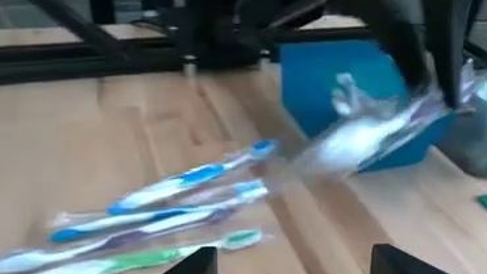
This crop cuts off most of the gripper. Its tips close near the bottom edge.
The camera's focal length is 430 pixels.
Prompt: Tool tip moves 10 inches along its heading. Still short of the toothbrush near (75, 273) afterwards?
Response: no

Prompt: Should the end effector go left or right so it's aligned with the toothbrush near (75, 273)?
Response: left

